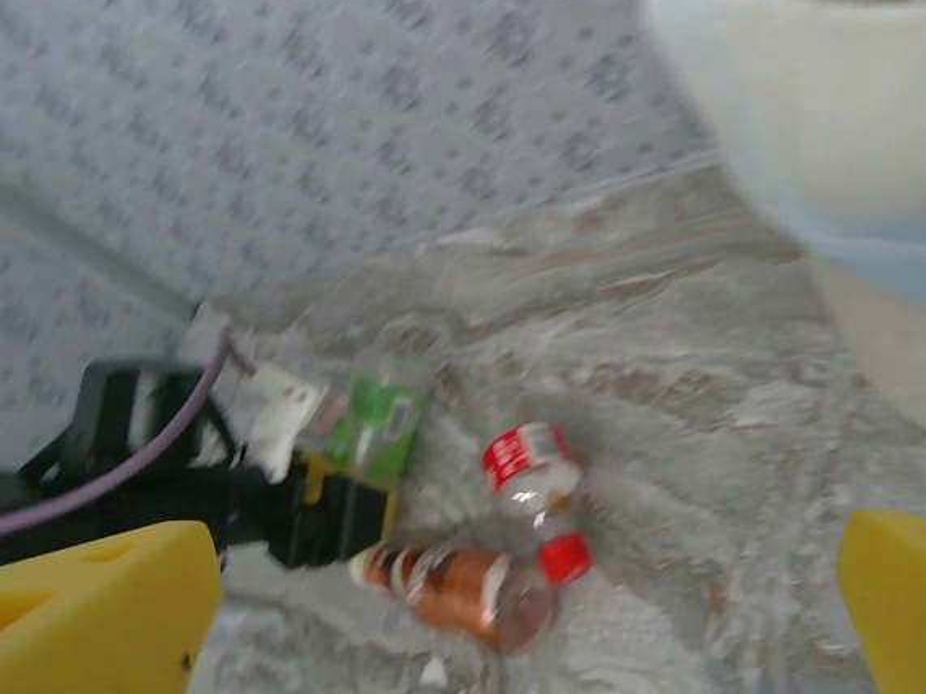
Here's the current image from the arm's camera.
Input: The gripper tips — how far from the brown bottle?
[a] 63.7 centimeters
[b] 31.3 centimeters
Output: [b]
